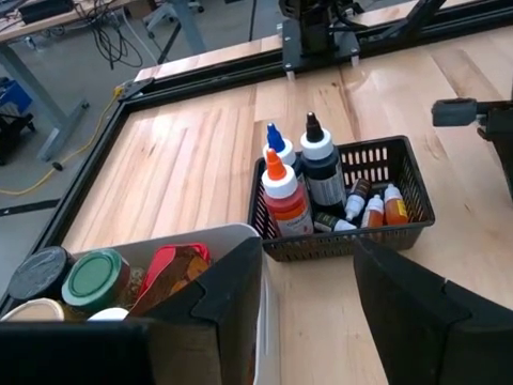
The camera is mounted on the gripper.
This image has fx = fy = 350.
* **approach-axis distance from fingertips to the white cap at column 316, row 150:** 19.5 centimetres
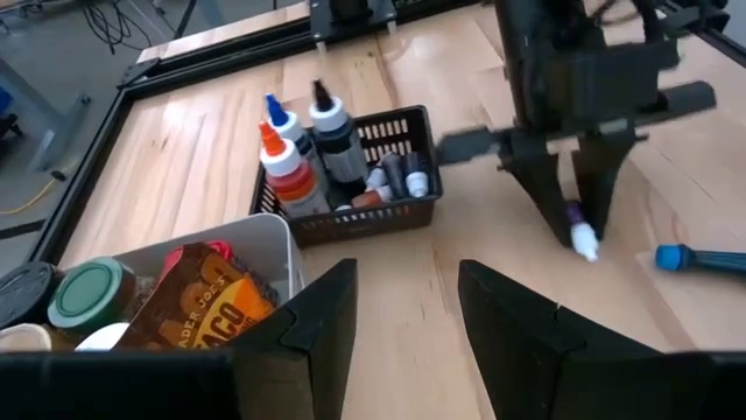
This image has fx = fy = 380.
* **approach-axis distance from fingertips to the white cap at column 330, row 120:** 20.7 centimetres
